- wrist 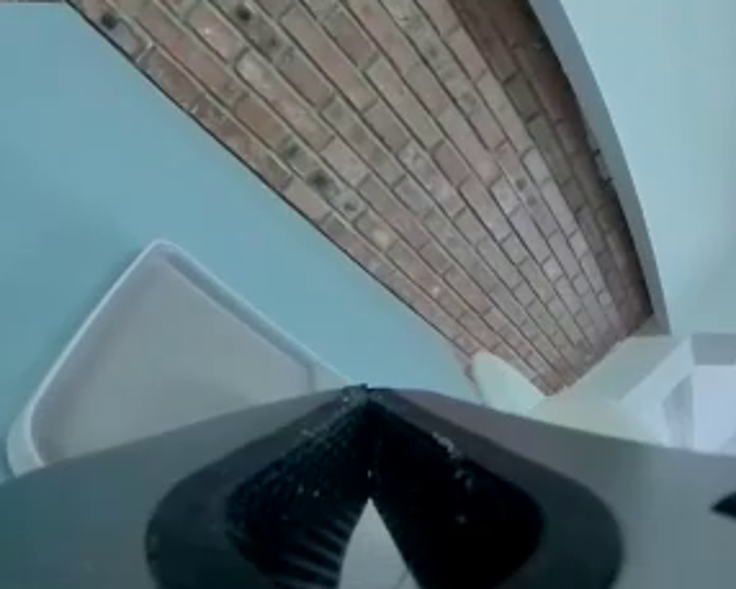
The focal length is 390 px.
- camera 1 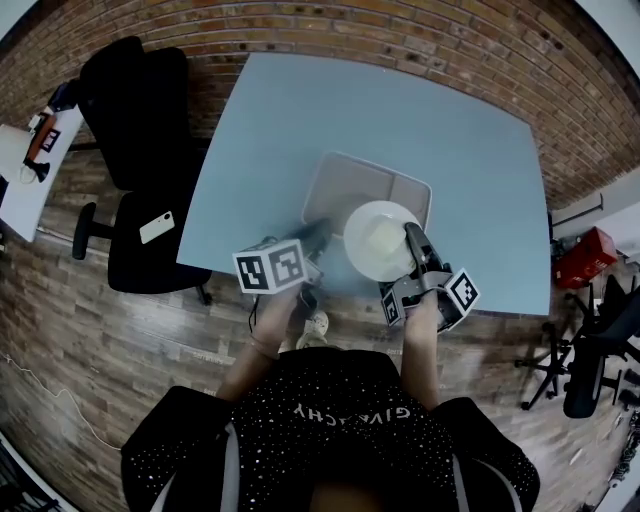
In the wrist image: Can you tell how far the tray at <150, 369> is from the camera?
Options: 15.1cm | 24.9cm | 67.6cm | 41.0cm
24.9cm
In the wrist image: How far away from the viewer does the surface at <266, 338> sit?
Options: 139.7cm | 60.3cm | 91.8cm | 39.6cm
39.6cm
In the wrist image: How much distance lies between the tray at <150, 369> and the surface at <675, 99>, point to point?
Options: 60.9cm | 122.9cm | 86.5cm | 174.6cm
122.9cm
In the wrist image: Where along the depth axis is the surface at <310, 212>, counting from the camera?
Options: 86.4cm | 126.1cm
86.4cm
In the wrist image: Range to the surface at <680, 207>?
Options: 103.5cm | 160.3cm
103.5cm
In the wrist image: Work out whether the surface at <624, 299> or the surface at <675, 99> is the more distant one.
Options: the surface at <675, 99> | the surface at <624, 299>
the surface at <624, 299>
